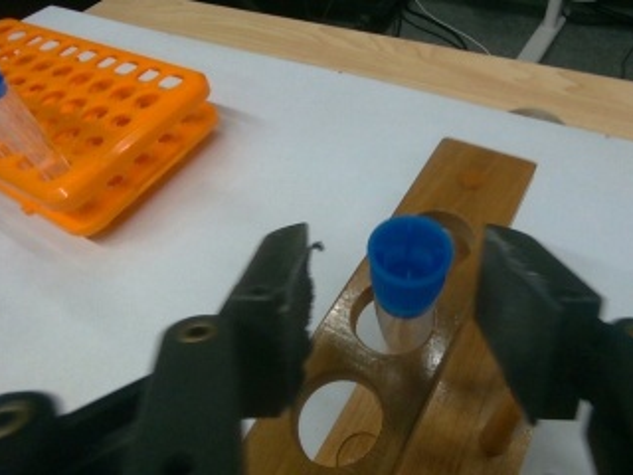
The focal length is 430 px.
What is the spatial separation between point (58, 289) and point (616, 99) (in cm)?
39.8

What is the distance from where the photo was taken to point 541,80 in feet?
1.092

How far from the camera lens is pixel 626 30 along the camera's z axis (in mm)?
1361

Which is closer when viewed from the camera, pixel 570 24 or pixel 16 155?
pixel 16 155

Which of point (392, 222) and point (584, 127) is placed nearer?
point (392, 222)

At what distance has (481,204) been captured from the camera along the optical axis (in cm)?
13.5

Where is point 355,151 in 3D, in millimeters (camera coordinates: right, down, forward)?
(26, -58, 286)

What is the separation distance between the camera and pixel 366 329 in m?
0.119

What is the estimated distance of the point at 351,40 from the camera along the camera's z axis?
1.359 feet

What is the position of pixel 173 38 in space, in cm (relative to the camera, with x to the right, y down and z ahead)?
(-13.7, -19.2, 42.5)

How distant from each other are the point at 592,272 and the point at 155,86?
0.913 ft

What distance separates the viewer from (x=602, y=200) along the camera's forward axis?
0.229 m

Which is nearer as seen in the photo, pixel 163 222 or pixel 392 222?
pixel 392 222

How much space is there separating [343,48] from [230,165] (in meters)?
0.190

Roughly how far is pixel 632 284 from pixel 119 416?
0.224m

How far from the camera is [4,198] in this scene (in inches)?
12.44

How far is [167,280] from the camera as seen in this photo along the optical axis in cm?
24.7

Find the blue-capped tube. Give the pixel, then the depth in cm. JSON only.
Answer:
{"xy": [410, 266], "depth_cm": 8.7}
